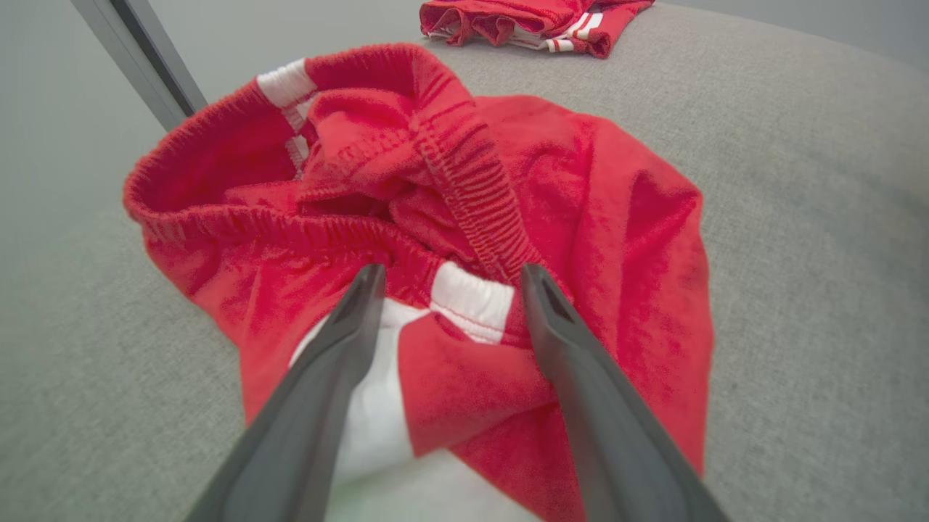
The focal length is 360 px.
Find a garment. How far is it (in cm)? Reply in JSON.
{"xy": [562, 26], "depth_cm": 27.7}
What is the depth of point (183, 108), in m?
0.457
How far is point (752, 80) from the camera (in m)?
0.254
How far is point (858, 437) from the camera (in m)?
0.110
